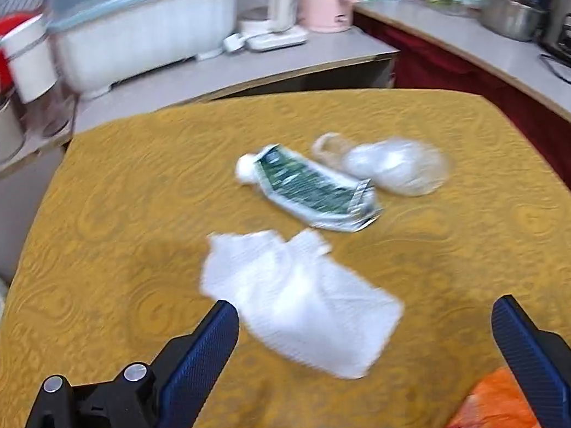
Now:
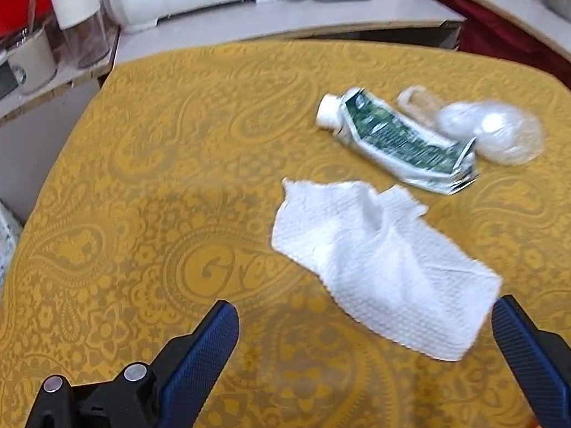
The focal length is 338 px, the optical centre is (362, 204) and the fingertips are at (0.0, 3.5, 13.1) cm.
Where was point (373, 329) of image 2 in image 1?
[285, 355]
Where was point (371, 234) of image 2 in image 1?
[281, 274]
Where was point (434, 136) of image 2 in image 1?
[344, 179]
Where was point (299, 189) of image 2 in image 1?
[223, 241]
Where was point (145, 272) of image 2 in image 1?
[109, 319]
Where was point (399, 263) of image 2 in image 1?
[305, 298]
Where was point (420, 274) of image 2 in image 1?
[324, 305]
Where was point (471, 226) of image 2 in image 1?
[375, 258]
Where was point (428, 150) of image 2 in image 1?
[335, 193]
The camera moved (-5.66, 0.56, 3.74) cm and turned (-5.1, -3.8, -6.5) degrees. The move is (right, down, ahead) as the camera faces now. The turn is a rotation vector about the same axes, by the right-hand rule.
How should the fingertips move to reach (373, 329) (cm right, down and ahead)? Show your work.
Same point in image 1: (285, 355)
Lens distortion: too large to triangulate
Depth ≈ 19.5 cm
Right of the camera ≈ 0.7 cm
Down from the camera ≈ 7.6 cm
From the fingertips = (right, down, depth) − fingertips = (0.7, 7.6, 19.5) − (0.0, 3.5, 13.1) = (0.7, 4.1, 6.4) cm
Between the fingers? no
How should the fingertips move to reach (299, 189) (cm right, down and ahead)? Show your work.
Same point in image 1: (223, 241)
Lens distortion: too large to triangulate
Depth ≈ 24.5 cm
Right of the camera = (x − centre x) × depth / focal length = (299 − 362) × 24.5 / 338 = -4.6 cm
Down from the camera = (y − centre y) × depth / focal length = (189 − 204) × 24.5 / 338 = -1.1 cm
From the fingertips = (right, down, depth) − fingertips = (-4.6, -1.1, 24.5) − (0.0, 3.5, 13.1) = (-4.6, -4.6, 11.4) cm
Between the fingers? no
